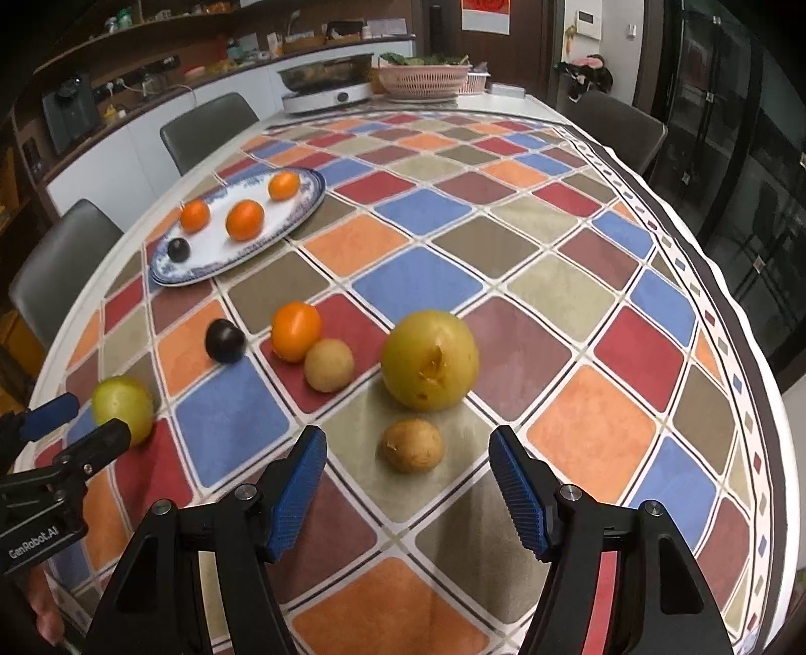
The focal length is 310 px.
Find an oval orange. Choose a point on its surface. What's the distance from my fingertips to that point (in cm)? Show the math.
Where the fingertips would meet: pixel (410, 432), depth ~ 12.9 cm
Oval orange: pixel (297, 321), depth ~ 16.3 cm
Ahead = object depth - fingertip depth = 16.3 - 12.9 = 3.4 cm
Right of the fingertips ~ -6.1 cm
Down from the fingertips ~ -5.1 cm
Total distance = sqrt(ahead**2 + right**2 + down**2) = sqrt(3.4**2 + (-6.1)**2 + (-5.1)**2) = 8.6 cm
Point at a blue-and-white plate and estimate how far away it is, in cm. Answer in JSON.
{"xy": [214, 253], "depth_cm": 24.9}
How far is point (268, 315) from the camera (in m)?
0.201
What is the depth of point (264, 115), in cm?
124.6
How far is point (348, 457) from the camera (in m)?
0.145
